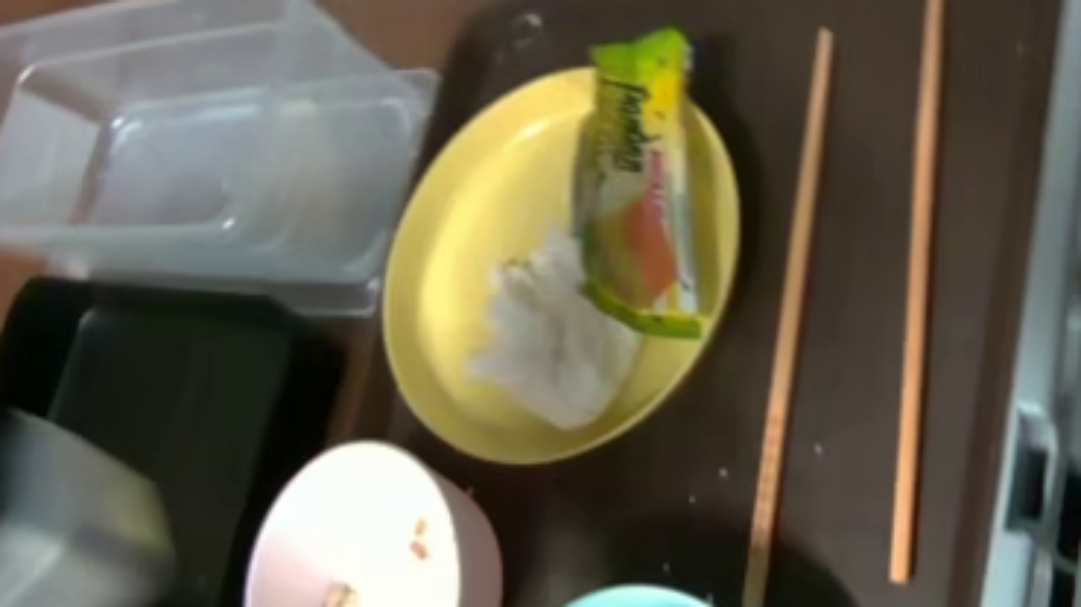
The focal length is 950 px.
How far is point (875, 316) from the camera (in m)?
0.35
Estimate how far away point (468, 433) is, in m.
0.42
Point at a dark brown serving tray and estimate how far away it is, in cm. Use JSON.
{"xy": [991, 121], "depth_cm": 35.1}
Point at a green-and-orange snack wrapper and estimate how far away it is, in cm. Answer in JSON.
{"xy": [644, 176], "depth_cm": 39.3}
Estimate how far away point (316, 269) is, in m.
0.48
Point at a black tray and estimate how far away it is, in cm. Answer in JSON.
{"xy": [188, 398], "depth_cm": 54.4}
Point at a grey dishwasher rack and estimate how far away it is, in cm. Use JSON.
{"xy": [1059, 412], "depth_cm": 24.2}
